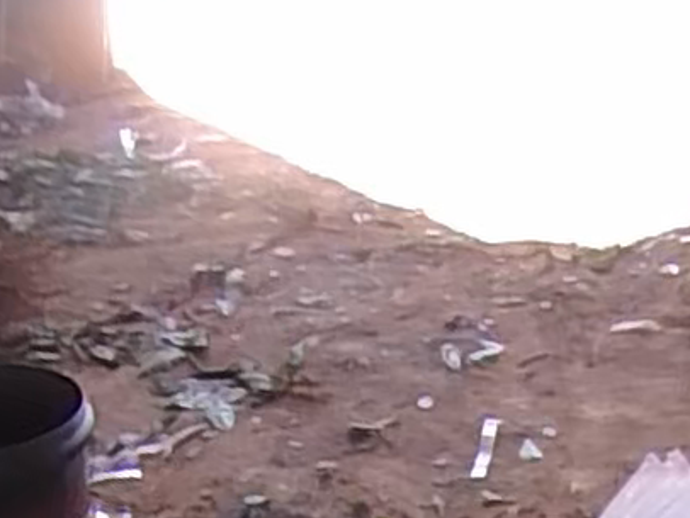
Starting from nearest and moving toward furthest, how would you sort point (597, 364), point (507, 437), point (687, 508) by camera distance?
point (687, 508) < point (507, 437) < point (597, 364)

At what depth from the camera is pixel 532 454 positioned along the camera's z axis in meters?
1.727

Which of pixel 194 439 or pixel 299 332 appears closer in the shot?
pixel 194 439

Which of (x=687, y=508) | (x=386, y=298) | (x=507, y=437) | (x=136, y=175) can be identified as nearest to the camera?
(x=687, y=508)

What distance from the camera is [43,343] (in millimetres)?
2069

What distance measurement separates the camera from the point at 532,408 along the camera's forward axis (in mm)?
1862

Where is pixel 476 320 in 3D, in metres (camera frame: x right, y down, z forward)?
(0.245, 0.114, 2.154)

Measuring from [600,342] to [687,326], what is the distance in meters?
0.173

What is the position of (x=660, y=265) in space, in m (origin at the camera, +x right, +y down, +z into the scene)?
(0.655, 0.014, 2.415)

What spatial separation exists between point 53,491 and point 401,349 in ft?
2.811

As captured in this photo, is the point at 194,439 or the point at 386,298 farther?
the point at 386,298

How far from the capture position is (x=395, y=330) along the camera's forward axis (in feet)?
7.018

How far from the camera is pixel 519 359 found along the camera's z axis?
6.715 ft

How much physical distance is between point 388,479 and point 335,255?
857 mm

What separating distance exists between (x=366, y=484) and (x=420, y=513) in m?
0.092

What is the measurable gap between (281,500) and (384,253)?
36.86 inches

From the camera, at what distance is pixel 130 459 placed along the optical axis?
5.718ft

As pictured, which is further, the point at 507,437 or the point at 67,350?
the point at 67,350

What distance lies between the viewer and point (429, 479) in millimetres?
1680

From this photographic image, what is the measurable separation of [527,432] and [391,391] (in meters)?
0.244

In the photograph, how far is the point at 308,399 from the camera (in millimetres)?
1889

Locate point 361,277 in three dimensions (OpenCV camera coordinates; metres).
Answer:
(0.032, 0.038, 2.336)

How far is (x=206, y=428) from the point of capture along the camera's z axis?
1820mm
